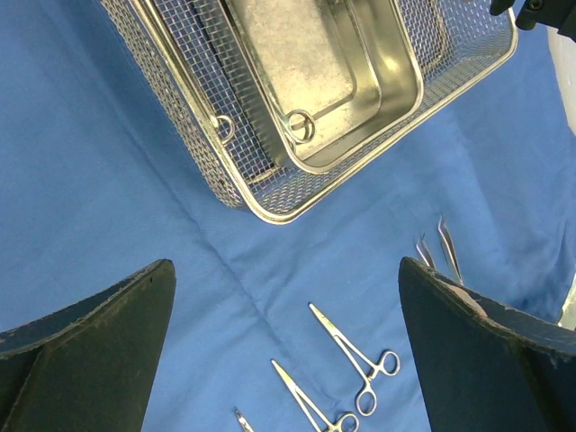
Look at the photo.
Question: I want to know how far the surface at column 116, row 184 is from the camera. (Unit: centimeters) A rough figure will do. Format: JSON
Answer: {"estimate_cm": 26}

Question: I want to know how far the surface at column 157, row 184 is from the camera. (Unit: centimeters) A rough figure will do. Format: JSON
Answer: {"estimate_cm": 27}

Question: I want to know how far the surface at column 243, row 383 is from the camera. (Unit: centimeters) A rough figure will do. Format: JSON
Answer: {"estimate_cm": 31}

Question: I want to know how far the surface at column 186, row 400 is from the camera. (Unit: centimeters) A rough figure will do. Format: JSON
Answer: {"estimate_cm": 29}

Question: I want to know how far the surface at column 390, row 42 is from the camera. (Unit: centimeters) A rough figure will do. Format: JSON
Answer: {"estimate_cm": 32}

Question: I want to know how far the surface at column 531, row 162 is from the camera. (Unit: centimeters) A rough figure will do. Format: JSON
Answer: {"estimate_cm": 54}

